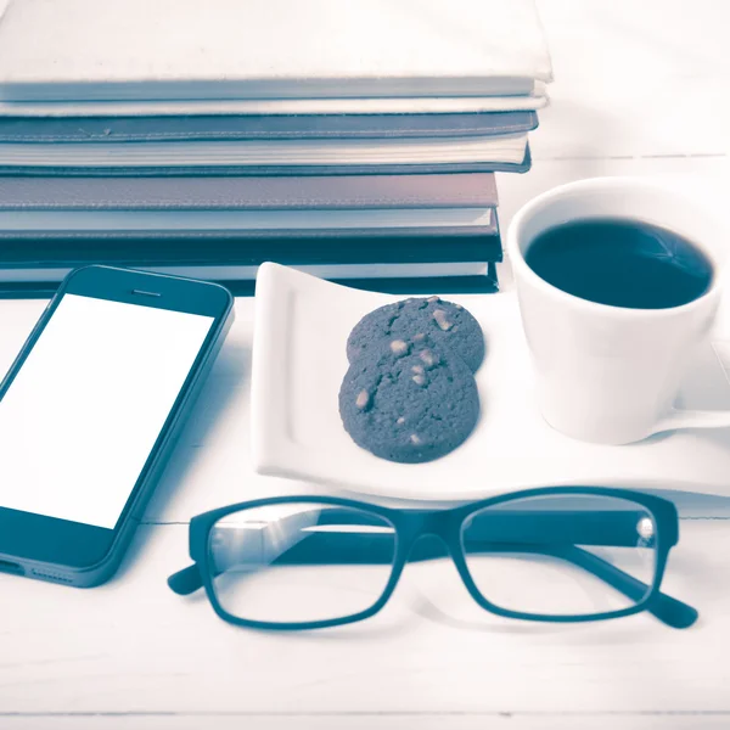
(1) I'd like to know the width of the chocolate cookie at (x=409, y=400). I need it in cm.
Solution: 4.1 centimeters
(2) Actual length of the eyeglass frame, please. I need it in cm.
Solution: 13.9 centimeters
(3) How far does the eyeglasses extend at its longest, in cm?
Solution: 14.8 centimeters
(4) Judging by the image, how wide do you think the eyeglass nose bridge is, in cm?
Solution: 1.6 centimeters
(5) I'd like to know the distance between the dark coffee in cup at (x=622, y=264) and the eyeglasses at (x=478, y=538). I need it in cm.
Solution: 9.1 centimeters
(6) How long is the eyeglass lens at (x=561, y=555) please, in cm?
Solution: 5.6 centimeters
